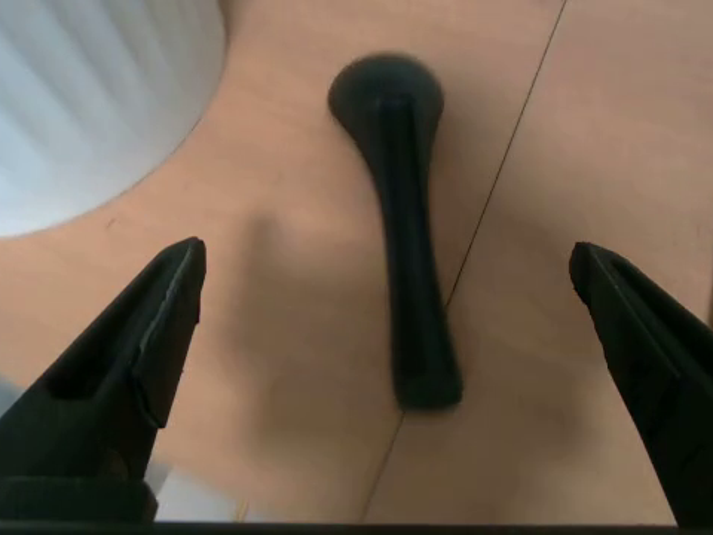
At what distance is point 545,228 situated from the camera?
20.0 centimetres

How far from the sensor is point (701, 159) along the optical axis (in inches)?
8.43

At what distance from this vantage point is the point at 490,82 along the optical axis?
0.768 feet

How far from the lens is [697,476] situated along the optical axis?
81 mm

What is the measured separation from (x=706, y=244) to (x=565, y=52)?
0.12 metres

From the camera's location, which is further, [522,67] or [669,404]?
[522,67]

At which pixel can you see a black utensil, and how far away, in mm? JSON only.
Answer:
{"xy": [401, 254], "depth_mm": 178}

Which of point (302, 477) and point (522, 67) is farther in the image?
point (522, 67)

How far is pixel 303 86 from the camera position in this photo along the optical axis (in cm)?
22.2

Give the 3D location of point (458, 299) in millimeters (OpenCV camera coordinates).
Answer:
(39, 12, 186)

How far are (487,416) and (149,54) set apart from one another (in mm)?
174

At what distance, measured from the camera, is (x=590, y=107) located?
230mm

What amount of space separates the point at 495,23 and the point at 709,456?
0.23 metres

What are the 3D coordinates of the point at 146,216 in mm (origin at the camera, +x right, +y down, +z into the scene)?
(-87, -21, 200)

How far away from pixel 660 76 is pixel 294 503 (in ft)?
0.83

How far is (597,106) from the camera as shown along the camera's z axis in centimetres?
23.0

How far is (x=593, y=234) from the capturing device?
20.0cm

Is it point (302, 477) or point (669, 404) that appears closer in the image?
point (669, 404)
